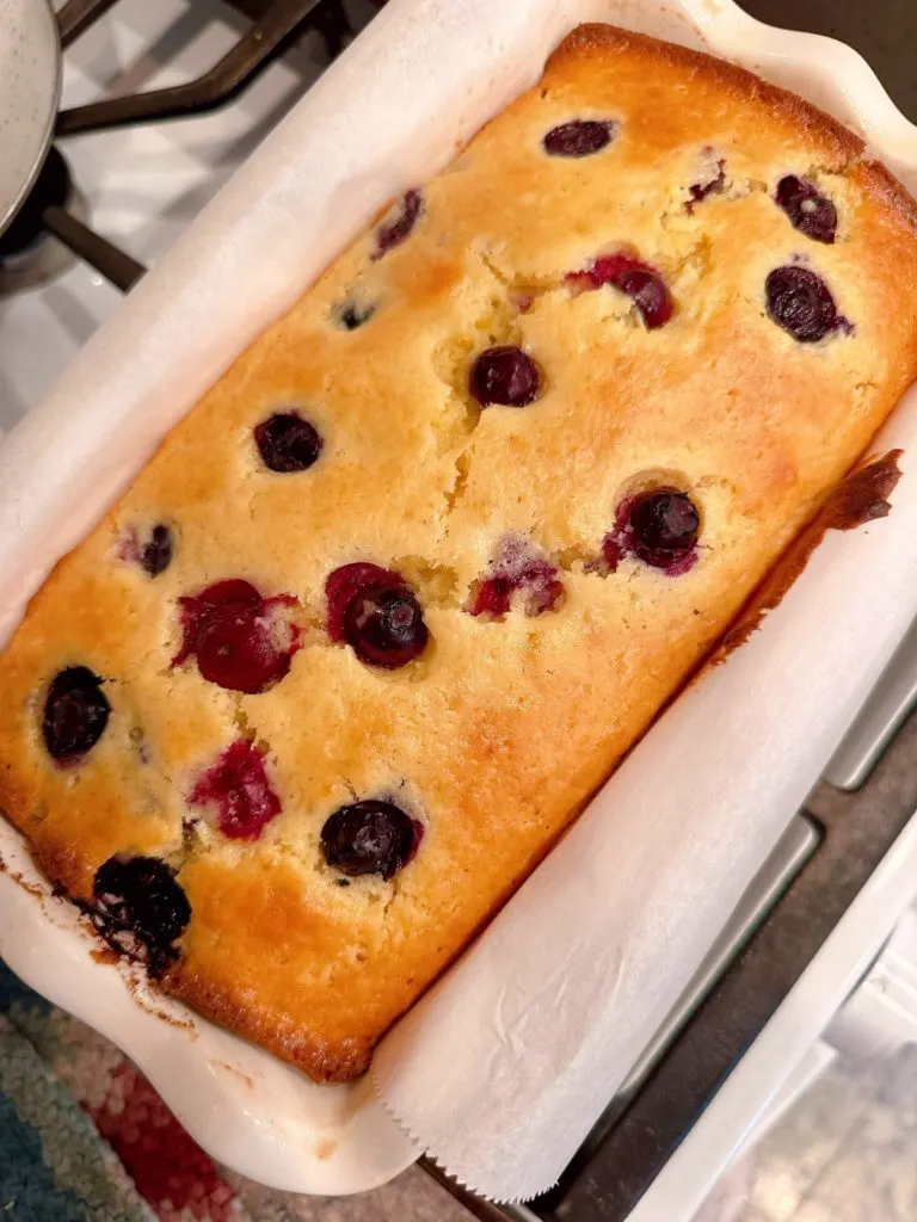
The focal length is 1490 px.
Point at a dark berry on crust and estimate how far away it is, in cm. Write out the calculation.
Pixel: (140, 909)
Edge pixels: (116, 857), (165, 969)
Size in pixels = sqrt((165 - 116)^2 + (969 - 857)^2) = 122 px
Actual size: about 1.9 cm
Depth = focal length * actual size / size in pixels = 1490 * 1.9 / 122 = 23.2 cm
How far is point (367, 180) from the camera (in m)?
0.259
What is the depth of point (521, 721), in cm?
23.2
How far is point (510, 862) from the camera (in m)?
0.232
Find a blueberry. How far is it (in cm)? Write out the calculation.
Pixel: (370, 838)
Edge pixels: (321, 843), (422, 834)
Size in pixels = sqrt((422 - 321)^2 + (843 - 834)^2) = 101 px
Actual size: about 1.5 cm
Depth = focal length * actual size / size in pixels = 1490 * 1.5 / 101 = 22.1 cm
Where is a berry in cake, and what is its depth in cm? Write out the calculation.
Pixel: (238, 635)
Edge pixels: (180, 612), (291, 656)
Size in pixels = sqrt((291 - 180)^2 + (656 - 612)^2) = 119 px
Actual size: about 1.9 cm
Depth = focal length * actual size / size in pixels = 1490 * 1.9 / 119 = 23.8 cm
